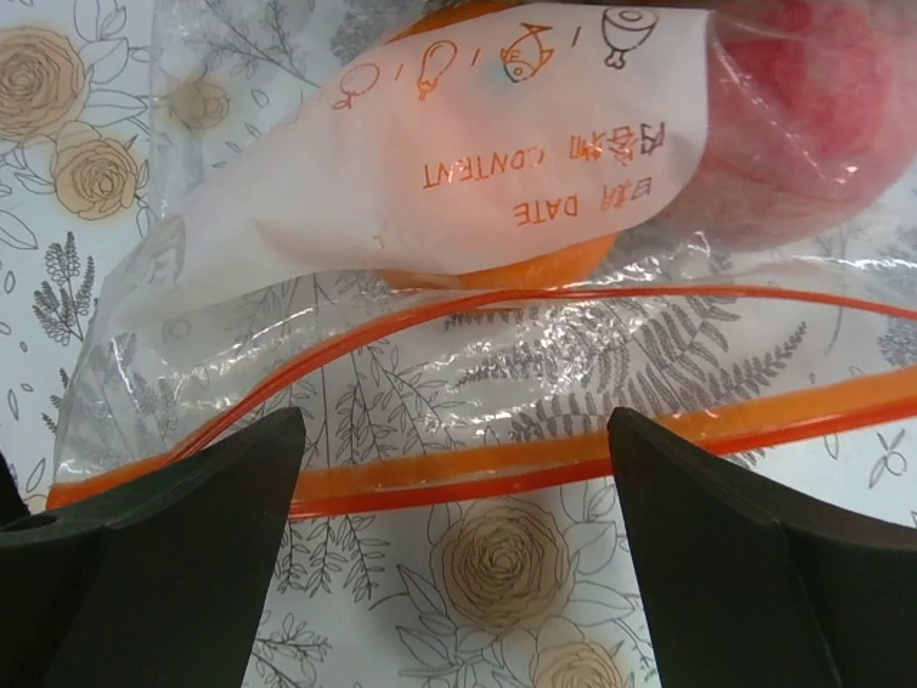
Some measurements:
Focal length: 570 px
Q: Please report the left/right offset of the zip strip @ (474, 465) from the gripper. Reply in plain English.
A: I'd say 0.006 meters to the right.
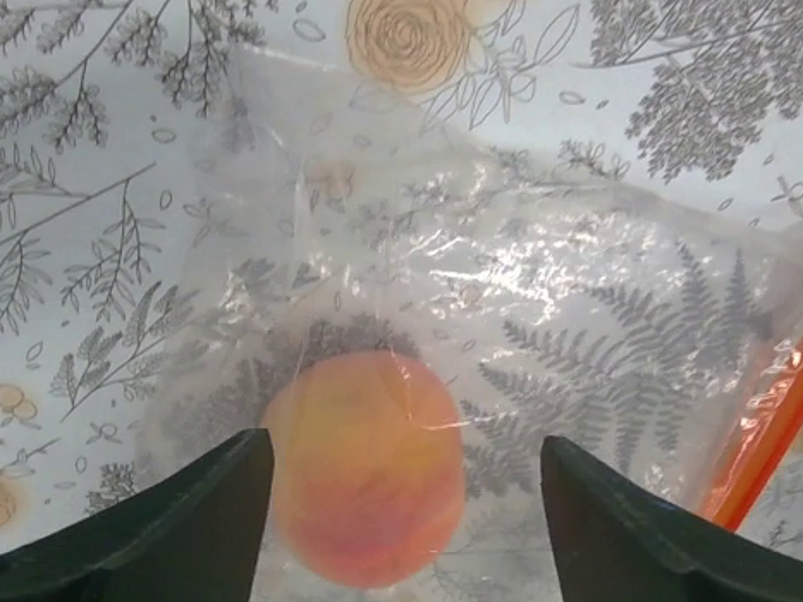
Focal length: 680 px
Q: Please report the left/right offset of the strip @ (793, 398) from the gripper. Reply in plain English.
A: I'd say 0.162 meters to the right.
